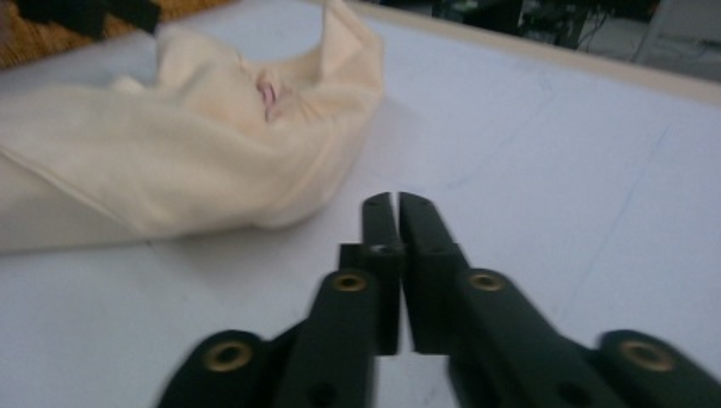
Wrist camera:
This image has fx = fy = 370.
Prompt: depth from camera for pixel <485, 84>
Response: 30.6 cm

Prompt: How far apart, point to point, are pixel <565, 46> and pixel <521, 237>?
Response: 144.1 cm

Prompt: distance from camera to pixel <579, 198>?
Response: 20.0 cm

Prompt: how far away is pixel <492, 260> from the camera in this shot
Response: 17.2 cm

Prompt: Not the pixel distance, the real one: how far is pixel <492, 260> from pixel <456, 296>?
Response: 11.4 cm

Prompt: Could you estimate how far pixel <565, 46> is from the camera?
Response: 132.2 cm

